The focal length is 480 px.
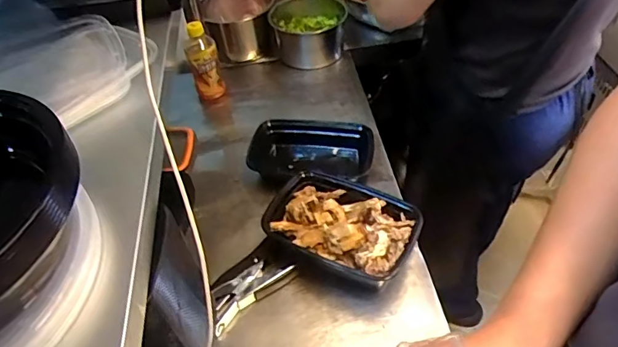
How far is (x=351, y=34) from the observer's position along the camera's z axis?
3.824 feet

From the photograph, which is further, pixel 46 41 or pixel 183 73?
pixel 183 73

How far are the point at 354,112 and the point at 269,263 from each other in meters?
0.41

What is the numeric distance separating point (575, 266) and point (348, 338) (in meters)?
0.35

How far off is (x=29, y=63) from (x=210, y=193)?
0.35 meters

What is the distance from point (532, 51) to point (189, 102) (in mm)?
676

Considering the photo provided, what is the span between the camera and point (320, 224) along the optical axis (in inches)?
27.54

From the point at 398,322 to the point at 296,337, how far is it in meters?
0.14

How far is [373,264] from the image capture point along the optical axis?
0.66 meters

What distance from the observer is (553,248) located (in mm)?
368

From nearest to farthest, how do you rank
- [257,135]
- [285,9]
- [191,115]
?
[257,135], [191,115], [285,9]

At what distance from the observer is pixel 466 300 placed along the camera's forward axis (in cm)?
144.8

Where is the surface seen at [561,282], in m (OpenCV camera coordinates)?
(0.186, 0.080, 0.357)

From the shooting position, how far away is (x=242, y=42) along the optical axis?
3.645 ft

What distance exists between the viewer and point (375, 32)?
3.880 ft

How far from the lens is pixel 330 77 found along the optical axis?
1.07m

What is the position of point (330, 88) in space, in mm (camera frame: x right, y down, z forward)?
(46, -183, 1039)

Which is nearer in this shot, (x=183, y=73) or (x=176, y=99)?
(x=176, y=99)

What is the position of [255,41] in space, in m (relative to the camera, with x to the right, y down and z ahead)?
(-0.124, -0.304, 1.115)

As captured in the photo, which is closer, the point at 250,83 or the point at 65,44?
the point at 65,44

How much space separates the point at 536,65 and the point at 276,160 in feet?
1.53

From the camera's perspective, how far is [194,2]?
1122 mm

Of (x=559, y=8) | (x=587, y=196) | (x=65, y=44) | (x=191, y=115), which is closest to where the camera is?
(x=587, y=196)
